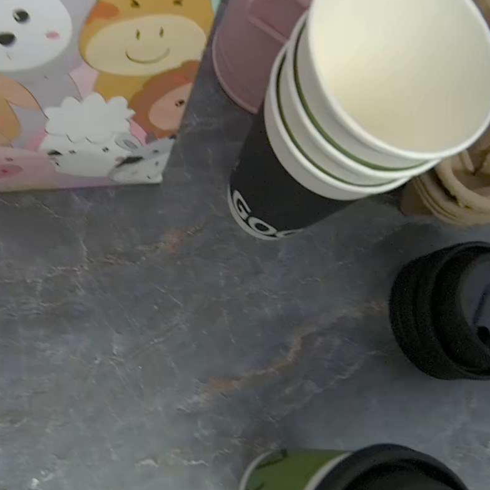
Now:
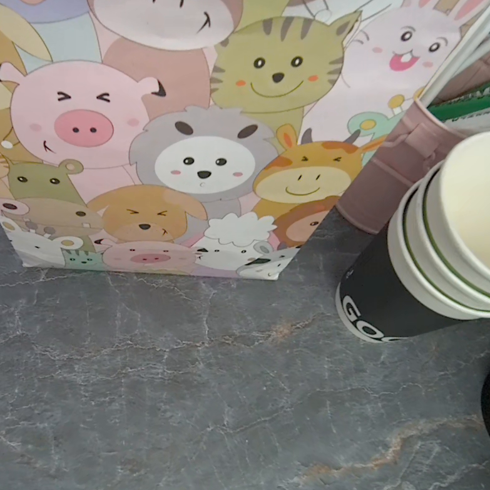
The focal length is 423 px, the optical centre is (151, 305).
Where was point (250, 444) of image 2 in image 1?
[143, 370]
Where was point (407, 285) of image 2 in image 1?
[287, 167]
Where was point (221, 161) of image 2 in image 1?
[21, 15]
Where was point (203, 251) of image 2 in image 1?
[55, 155]
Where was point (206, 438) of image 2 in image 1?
[95, 371]
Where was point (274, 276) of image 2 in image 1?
[156, 178]
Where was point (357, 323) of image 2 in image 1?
[248, 220]
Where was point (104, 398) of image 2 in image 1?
out of view
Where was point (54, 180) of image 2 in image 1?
out of view
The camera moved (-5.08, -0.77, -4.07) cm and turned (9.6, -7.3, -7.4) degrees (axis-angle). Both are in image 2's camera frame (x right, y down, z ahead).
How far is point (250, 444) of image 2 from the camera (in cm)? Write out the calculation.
In image 1: (143, 370)
Lens distortion: small, but non-square pixels can throw off triangulation
Depth: about 31.0 cm
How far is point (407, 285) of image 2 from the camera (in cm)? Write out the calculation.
In image 1: (287, 167)
Lens distortion: small, but non-square pixels can throw off triangulation
Depth: about 25.0 cm
